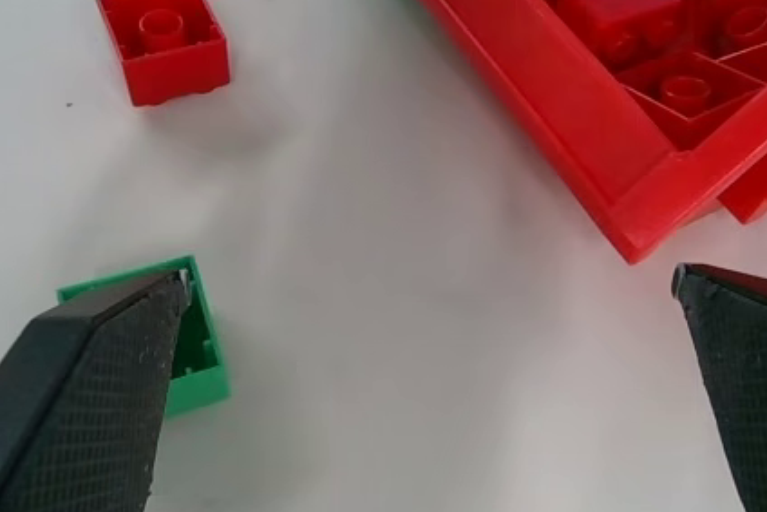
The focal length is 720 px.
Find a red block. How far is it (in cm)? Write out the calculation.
Position in the image: (169, 38)
Opposite edges: (118, 57), (216, 22)
Span in pixels = sqrt((216 - 118)**2 + (57 - 22)**2) = 104 px
Physical span ~ 3.3 cm
Distance = focal length * physical span / span in pixels = 720 * 3.3 / 104 = 22.8 cm
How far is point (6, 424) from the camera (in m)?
0.061
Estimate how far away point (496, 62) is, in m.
0.229
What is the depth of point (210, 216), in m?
0.213
